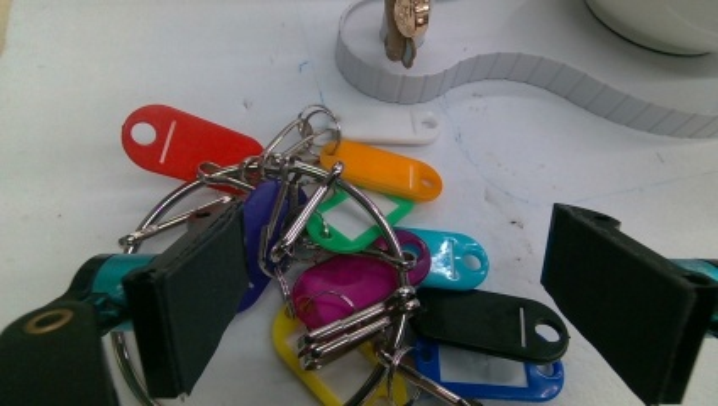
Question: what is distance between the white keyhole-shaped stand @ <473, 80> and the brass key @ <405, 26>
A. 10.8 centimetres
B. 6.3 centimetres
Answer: B

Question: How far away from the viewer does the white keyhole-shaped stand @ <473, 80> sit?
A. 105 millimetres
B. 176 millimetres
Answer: B

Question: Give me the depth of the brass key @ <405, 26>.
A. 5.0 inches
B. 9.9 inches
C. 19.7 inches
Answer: A

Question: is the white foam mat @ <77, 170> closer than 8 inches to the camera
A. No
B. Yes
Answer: B

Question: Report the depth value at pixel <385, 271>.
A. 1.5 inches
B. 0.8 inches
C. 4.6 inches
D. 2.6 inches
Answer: C

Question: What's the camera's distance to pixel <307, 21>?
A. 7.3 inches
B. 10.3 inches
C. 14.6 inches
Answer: A

